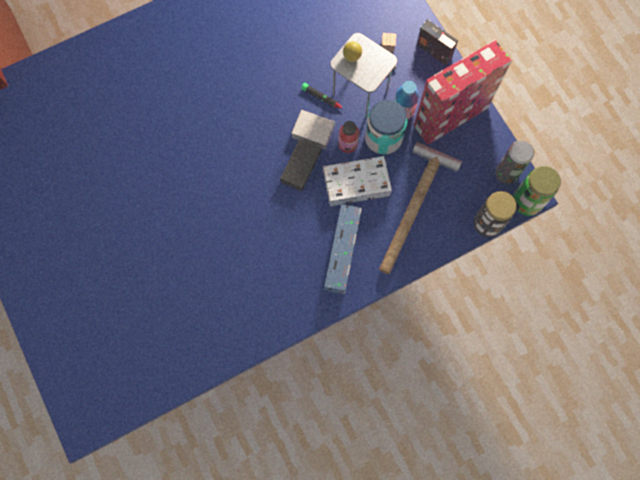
How far is it from the jar at (385, 127) over to the marker at (321, 96)?

0.2 m

Figure out whether the marker at (321, 96) or the point at (560, 167) is nearer the camera.

the marker at (321, 96)

Along the viewing direction, how far away is the jar at (385, 127)?

1.5 m

Could you estimate how far the point at (324, 179) is from the camera?

1.6 m

Of the box at (461, 91) and the point at (600, 15), which is a longer way from the camera?

the point at (600, 15)

depth check: the point at (476, 86) beyond the point at (586, 89)? Yes or no?

no

Not the pixel distance, the real one: how far is the point at (600, 15) from the box at (461, 91)?

1.3 m

Guess how far the point at (512, 82) is from the lens.

2.4 m

